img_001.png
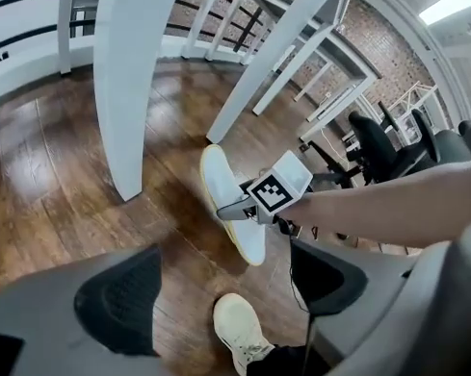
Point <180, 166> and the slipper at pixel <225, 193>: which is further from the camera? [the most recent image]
Out of point <180, 166> and the slipper at pixel <225, 193>, the one further from the camera is point <180, 166>.
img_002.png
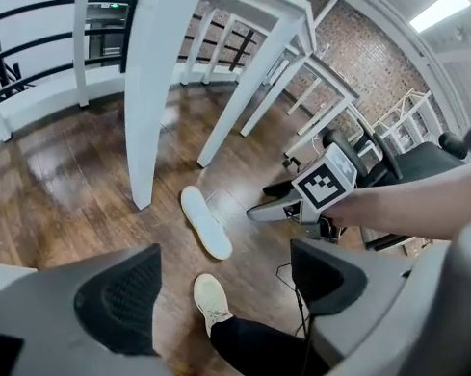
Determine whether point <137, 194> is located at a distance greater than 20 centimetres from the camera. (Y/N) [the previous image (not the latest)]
Y
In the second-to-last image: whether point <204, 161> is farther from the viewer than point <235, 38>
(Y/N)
N
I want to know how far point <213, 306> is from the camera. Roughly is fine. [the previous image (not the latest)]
Relative to the camera, point <213, 306> sits at a depth of 33 centimetres.
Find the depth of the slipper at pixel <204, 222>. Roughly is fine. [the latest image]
The slipper at pixel <204, 222> sits 64 centimetres from the camera.
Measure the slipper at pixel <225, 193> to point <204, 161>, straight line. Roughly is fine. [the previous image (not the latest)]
The distance from the slipper at pixel <225, 193> to point <204, 161> is 10 centimetres.
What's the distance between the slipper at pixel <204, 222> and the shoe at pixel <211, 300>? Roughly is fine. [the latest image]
The actual distance between the slipper at pixel <204, 222> and the shoe at pixel <211, 300> is close to 32 centimetres.
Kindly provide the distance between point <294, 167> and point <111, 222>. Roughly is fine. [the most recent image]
From point <294, 167> to point <111, 222> it is 139 centimetres.
